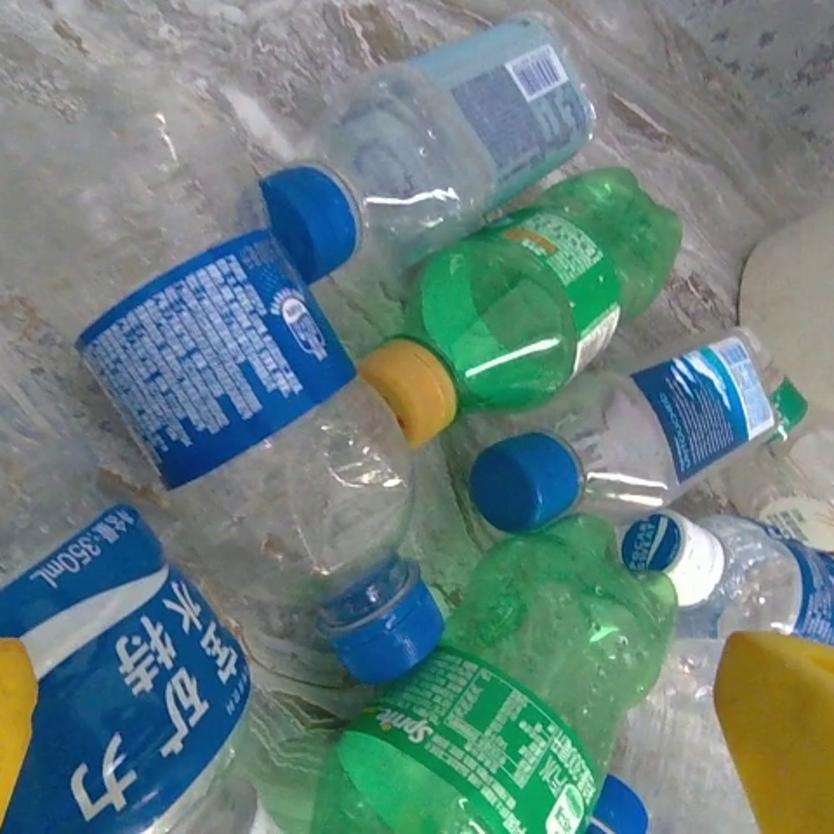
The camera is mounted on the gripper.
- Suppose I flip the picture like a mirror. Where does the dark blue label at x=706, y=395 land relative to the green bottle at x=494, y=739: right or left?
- left
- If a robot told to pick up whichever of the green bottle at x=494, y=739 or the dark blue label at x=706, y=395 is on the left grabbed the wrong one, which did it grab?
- the dark blue label
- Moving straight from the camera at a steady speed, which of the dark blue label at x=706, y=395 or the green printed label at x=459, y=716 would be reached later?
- the dark blue label
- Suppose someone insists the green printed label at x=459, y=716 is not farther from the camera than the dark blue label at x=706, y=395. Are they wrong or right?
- right
